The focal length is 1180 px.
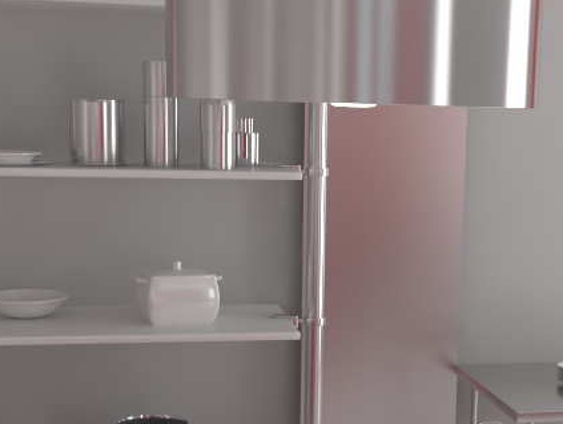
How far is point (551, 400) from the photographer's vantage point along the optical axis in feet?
12.7

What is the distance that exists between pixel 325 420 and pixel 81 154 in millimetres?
1351

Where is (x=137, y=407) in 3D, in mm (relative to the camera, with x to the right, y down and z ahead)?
(-520, 709, 4317)

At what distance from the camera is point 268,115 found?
169 inches

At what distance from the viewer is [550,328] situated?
14.8 feet

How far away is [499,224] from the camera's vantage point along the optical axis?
4443mm

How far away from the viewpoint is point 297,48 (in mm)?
1780

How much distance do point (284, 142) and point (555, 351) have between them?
4.40 feet

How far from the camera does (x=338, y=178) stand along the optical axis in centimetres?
427

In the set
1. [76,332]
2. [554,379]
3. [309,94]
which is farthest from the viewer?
[554,379]

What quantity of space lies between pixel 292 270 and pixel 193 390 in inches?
22.3

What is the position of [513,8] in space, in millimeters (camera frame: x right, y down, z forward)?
(364, -318, 1856)

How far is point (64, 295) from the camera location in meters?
4.05

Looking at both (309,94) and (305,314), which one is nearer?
(309,94)

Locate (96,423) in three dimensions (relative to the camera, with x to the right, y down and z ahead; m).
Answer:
(-0.66, 0.76, 4.30)

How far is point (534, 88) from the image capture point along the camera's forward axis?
1.95 meters

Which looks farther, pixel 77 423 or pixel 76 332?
pixel 77 423

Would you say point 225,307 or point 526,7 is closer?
point 526,7

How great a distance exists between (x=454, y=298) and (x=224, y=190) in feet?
3.08

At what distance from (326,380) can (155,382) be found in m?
0.62

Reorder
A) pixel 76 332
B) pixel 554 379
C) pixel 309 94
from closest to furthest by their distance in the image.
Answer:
pixel 309 94
pixel 76 332
pixel 554 379

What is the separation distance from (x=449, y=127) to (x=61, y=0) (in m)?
1.47

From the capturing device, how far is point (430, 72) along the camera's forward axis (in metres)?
1.78
